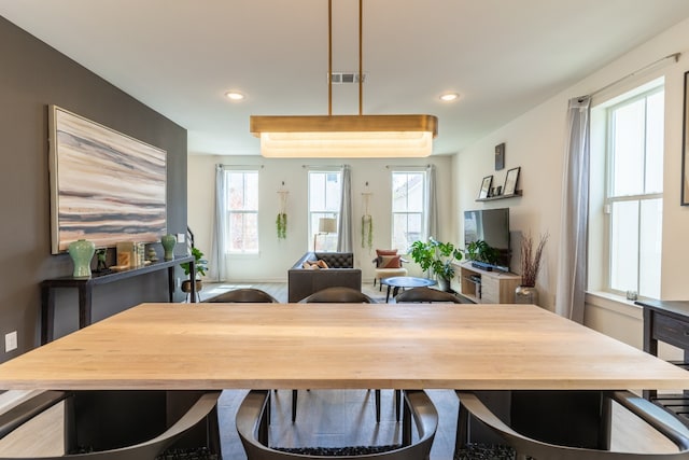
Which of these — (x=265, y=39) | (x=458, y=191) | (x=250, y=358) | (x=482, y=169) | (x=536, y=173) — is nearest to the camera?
(x=250, y=358)

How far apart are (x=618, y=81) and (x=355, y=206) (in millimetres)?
4780

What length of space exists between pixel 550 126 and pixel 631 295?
1.93 metres

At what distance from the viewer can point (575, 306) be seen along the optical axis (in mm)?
3191

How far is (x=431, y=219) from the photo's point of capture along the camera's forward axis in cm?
695

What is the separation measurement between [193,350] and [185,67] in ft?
8.82

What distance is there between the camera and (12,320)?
236cm

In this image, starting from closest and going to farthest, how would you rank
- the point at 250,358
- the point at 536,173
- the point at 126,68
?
1. the point at 250,358
2. the point at 126,68
3. the point at 536,173

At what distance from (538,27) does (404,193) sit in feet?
16.0

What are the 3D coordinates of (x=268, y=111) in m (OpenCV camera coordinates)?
(-0.92, -1.44, 4.12)

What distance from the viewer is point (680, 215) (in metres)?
2.33

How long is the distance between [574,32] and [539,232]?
225cm

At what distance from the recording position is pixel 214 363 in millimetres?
1078

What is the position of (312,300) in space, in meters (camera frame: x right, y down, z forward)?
(-0.21, 0.46, 2.23)

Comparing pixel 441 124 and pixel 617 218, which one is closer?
pixel 617 218

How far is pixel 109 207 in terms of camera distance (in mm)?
3316

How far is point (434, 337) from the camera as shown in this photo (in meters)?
1.37

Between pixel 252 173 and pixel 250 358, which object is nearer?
pixel 250 358

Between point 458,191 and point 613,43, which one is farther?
point 458,191

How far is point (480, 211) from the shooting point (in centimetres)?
517

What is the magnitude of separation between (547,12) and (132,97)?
3.93 meters

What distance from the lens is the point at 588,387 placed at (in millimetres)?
977

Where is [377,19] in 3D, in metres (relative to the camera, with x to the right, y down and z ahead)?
(0.22, -1.40, 2.26)
